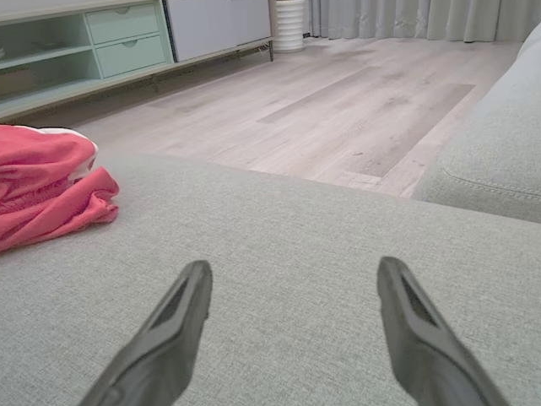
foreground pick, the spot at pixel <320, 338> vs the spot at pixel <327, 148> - The spot at pixel <320, 338>.
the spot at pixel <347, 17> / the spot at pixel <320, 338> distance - 400.9 centimeters.
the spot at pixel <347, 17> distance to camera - 379.3 centimeters.
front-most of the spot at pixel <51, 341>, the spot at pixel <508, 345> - The spot at pixel <508, 345>.
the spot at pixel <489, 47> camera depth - 297.0 centimeters.
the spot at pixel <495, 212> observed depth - 48.2 centimeters.
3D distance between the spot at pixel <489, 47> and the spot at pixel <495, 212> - 301.6 centimeters.
